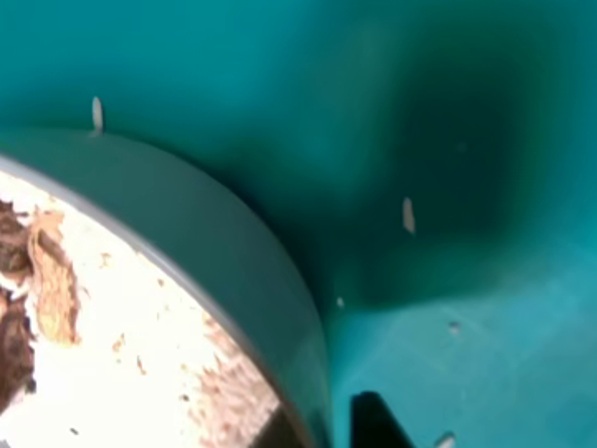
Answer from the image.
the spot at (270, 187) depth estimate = 10.8 cm.
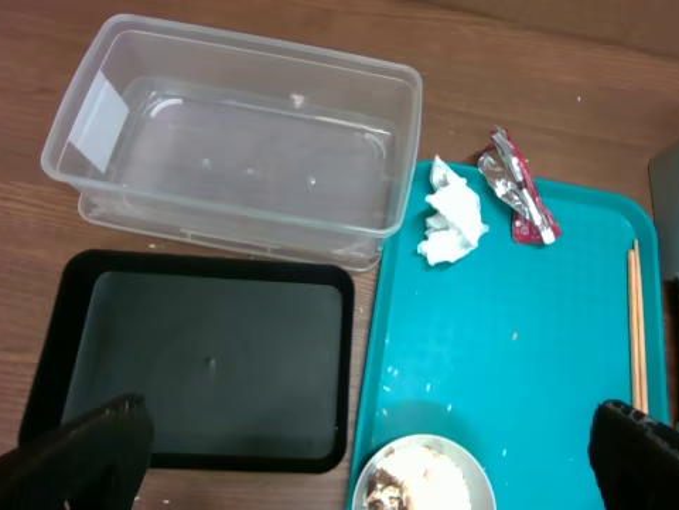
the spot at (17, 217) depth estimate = 49.7 cm.
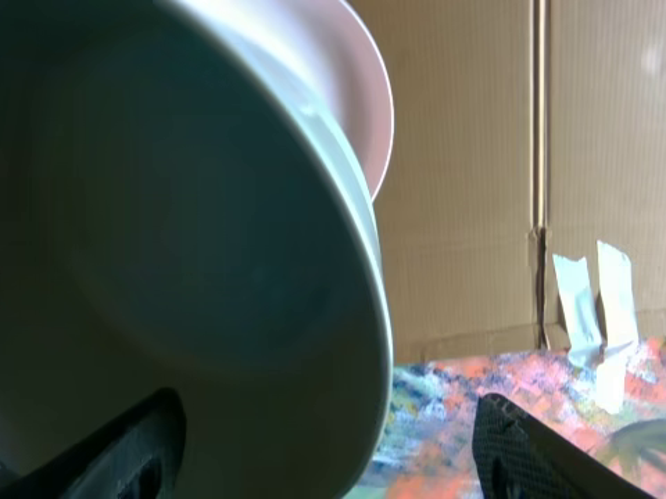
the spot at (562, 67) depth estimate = 61.1 cm.
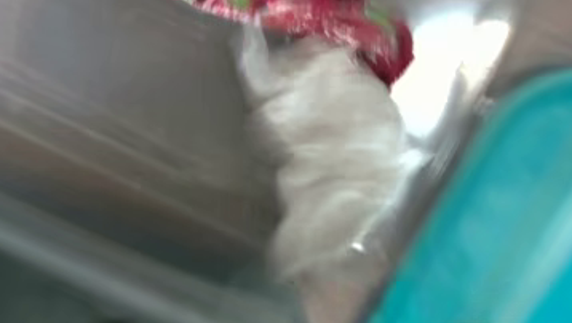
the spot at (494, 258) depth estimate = 26.0 cm.
